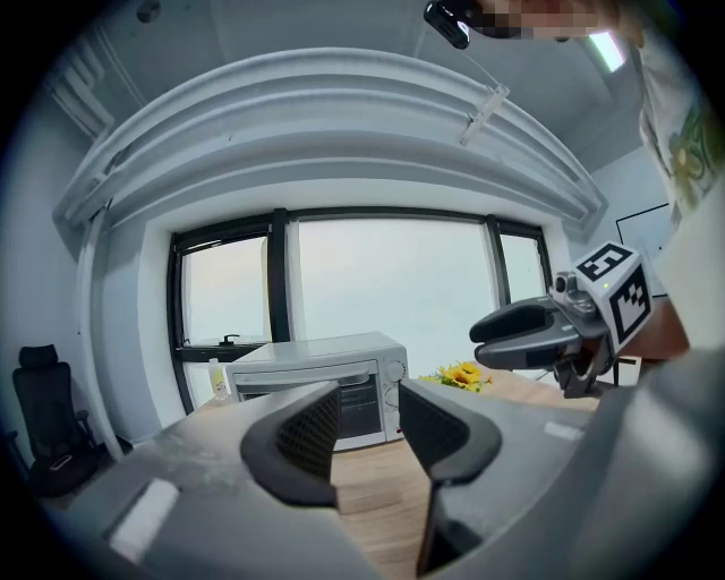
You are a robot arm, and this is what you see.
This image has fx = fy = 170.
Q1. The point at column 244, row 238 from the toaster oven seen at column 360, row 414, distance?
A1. 123.8 cm

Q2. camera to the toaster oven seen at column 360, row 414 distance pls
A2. 36.2 cm

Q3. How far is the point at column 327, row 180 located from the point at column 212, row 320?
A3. 123.2 cm

